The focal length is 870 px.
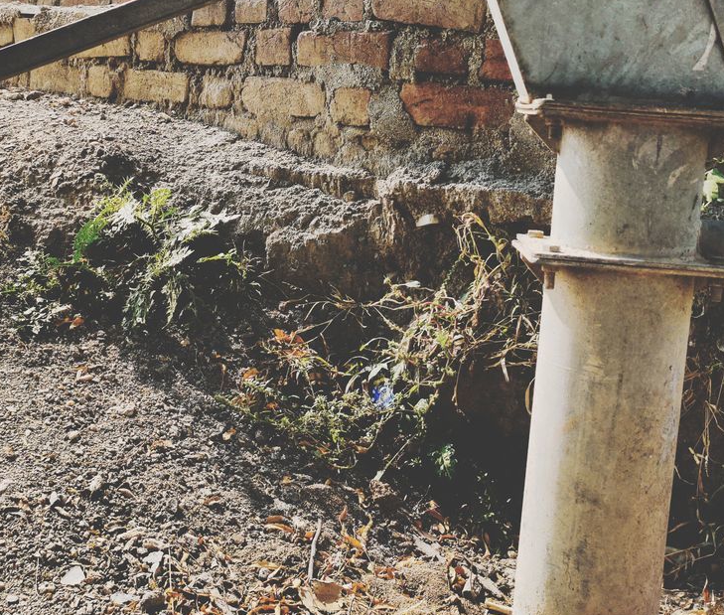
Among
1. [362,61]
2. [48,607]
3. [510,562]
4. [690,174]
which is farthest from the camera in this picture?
[362,61]

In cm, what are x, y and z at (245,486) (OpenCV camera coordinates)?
(-25, 37, 188)

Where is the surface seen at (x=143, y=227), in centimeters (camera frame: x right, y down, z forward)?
(-58, -21, 229)

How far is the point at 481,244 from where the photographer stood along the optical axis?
208cm

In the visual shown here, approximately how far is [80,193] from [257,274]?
604 millimetres

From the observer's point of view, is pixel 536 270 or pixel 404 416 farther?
pixel 404 416

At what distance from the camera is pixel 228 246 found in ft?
7.47

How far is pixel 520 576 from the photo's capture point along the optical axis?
1475mm

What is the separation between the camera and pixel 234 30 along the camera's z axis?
2.55 m

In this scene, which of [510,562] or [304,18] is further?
[304,18]

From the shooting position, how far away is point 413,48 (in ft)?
7.02

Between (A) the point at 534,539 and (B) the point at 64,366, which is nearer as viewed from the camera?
(A) the point at 534,539

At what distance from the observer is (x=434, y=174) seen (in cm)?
213

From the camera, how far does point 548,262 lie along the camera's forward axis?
1.28 meters

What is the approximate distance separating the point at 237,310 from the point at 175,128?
2.53 feet

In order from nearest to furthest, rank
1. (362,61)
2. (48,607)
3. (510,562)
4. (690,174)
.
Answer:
(690,174) → (48,607) → (510,562) → (362,61)

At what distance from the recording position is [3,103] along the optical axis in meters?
3.04

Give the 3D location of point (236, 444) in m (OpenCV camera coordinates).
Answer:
(-0.28, 0.30, 1.96)

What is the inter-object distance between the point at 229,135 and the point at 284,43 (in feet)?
1.08

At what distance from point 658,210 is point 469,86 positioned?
0.97 metres

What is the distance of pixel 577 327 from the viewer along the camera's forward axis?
51.3 inches

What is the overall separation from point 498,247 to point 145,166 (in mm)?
1081

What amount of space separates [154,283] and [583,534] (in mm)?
1244
